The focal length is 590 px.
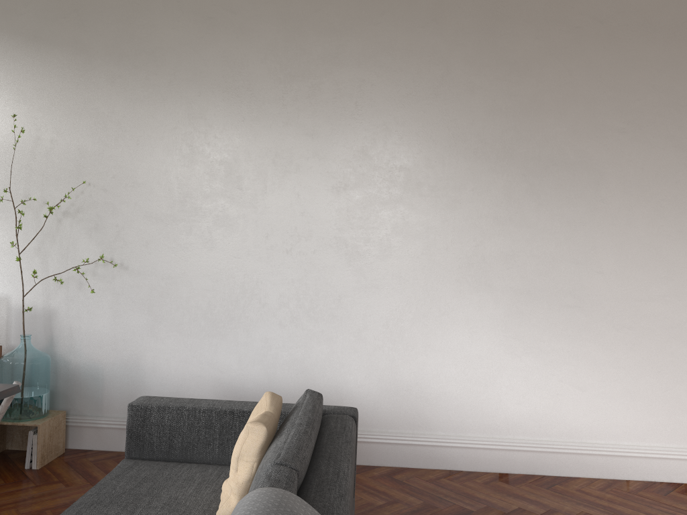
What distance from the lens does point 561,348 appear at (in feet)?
13.7

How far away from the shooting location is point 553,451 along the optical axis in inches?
164

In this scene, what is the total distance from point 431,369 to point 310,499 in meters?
2.30

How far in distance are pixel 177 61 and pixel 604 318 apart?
351 centimetres

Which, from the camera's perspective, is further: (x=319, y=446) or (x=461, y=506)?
(x=461, y=506)

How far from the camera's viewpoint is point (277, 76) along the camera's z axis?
4195 millimetres

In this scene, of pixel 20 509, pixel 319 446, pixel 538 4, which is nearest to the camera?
pixel 319 446

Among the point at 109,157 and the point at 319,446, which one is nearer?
the point at 319,446

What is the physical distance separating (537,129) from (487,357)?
1.63 metres

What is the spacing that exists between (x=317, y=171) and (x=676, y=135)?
2487 mm

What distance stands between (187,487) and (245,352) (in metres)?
1.57

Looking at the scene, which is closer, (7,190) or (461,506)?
(461,506)

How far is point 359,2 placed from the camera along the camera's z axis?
4.16 metres

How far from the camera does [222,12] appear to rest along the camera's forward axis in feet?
13.8

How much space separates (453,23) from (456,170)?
1017mm

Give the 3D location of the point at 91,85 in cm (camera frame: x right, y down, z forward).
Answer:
(-180, -132, 425)

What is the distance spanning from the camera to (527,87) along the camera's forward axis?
4.12 meters

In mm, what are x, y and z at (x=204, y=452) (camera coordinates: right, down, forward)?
(-738, 969, 3167)

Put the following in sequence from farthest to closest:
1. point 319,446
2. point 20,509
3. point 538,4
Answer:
point 538,4, point 20,509, point 319,446

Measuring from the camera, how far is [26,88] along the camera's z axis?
4.27 m

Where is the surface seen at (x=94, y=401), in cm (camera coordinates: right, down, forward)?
(-180, 95, 432)

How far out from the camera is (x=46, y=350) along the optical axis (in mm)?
4320

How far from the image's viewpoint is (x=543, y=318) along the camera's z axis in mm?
4165
